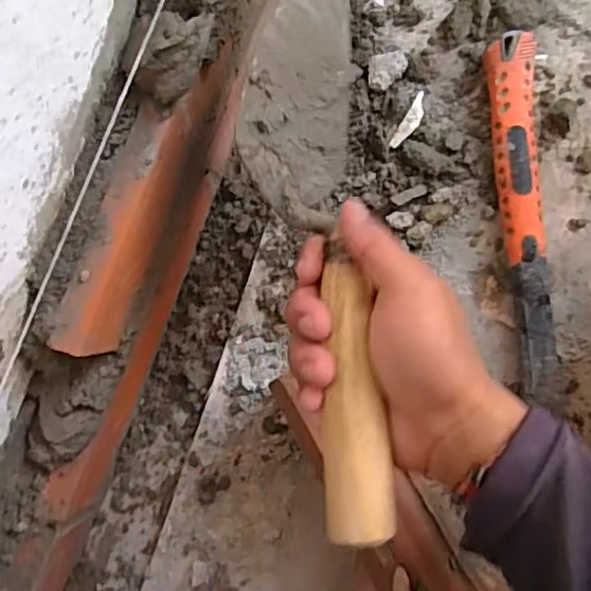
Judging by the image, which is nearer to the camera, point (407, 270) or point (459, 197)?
point (407, 270)

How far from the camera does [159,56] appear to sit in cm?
31.8

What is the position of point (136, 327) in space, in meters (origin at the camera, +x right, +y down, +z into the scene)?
(-0.099, 0.020, 0.399)

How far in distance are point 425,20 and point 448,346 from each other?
1.022 feet

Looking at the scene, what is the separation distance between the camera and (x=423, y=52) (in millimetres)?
463

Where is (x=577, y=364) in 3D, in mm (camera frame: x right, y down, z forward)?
(200, 49, 439)

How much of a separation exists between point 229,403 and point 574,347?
0.813 feet

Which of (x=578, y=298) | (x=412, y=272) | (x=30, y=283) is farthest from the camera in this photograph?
(x=578, y=298)

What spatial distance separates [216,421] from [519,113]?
30.6 cm

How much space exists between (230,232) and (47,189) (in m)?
0.172

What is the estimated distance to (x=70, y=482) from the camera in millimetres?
406

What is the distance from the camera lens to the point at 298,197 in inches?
13.03

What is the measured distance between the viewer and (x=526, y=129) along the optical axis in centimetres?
42.9

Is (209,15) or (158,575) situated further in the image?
(158,575)

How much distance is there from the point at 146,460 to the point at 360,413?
0.241 metres

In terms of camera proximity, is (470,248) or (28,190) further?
(470,248)

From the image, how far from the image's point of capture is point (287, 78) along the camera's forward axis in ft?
1.078

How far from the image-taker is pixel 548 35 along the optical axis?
0.459 m

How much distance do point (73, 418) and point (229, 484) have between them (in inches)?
4.89

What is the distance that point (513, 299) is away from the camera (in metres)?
0.441

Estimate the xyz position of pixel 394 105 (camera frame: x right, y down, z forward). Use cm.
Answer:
(7.3, -14.0, 45.2)

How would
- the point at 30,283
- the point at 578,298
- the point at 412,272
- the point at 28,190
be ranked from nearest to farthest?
1. the point at 412,272
2. the point at 28,190
3. the point at 30,283
4. the point at 578,298

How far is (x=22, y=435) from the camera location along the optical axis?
39.1cm
